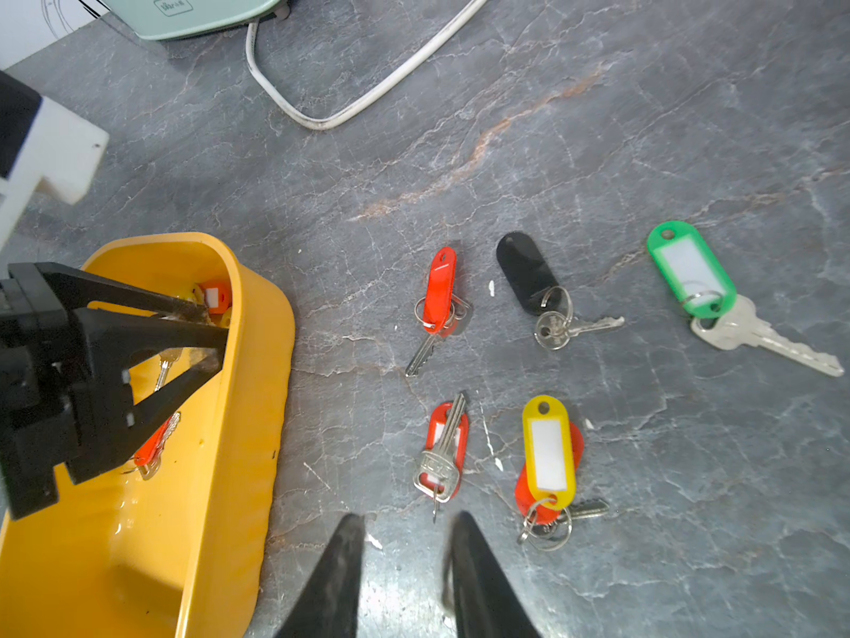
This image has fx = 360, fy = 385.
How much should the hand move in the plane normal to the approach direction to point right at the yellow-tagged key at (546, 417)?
right: 6.9 cm, down: 3.4 cm
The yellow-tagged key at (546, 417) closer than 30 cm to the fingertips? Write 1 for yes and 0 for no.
1
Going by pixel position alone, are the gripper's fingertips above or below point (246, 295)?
below
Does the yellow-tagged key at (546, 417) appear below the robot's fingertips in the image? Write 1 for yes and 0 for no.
0
